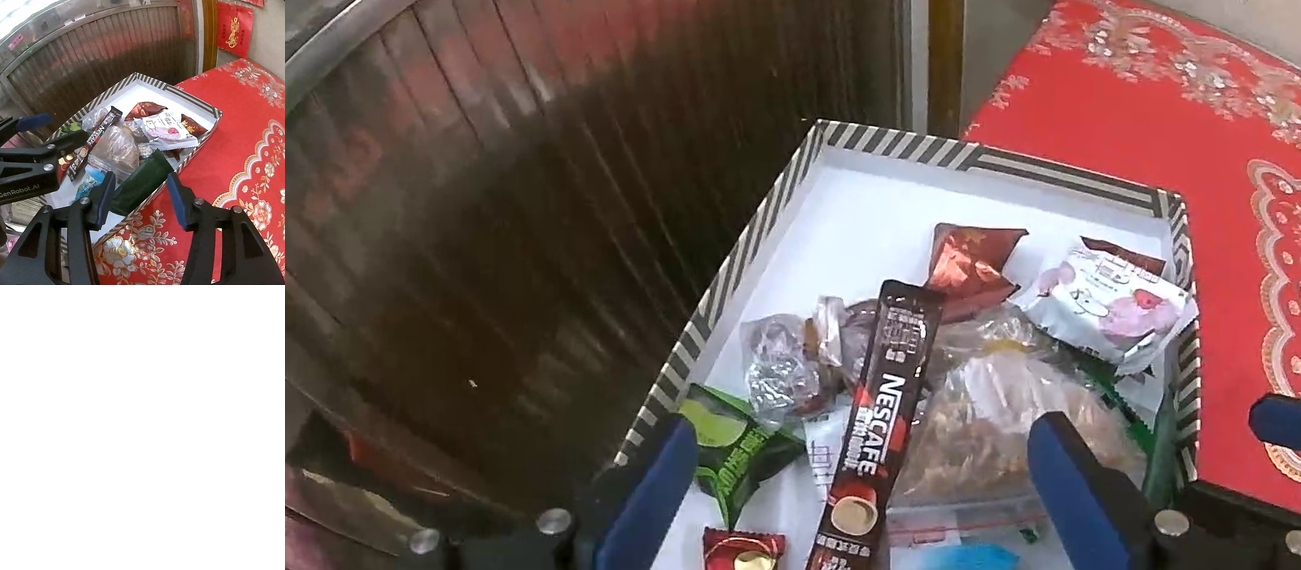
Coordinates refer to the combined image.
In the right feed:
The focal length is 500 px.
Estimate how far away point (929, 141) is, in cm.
27.3
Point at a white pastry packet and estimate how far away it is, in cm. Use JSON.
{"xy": [1108, 306], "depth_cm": 17.8}
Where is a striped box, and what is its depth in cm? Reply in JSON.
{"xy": [744, 247], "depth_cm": 23.7}
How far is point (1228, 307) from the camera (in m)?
0.235
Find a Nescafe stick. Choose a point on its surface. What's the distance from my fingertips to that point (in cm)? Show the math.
Where the fingertips would meet: pixel (859, 413), depth ≈ 13.1 cm
Nescafe stick: pixel (863, 464), depth ≈ 17.1 cm
Ahead = object depth - fingertip depth = 17.1 - 13.1 = 4.0 cm
Right of the fingertips ≈ 0.1 cm
Down from the fingertips ≈ 3.0 cm
Distance = √(ahead² + right² + down²) = √(4.0² + 0.1² + 3.0²) = 5.0 cm
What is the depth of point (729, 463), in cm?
17.2
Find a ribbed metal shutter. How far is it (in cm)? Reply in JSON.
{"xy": [541, 130], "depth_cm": 24.4}
